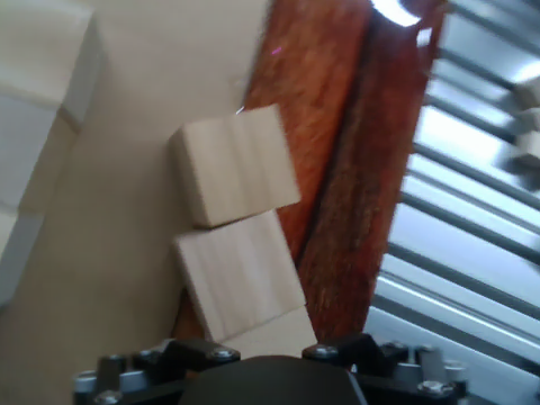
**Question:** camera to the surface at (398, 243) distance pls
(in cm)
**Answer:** 34.5

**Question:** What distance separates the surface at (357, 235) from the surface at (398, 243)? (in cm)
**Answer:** 3.0

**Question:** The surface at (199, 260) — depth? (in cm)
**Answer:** 26.3

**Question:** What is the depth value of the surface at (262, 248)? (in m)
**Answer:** 0.269

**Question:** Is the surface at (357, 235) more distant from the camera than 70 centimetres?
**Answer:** No.

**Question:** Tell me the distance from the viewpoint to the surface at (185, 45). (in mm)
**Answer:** 326

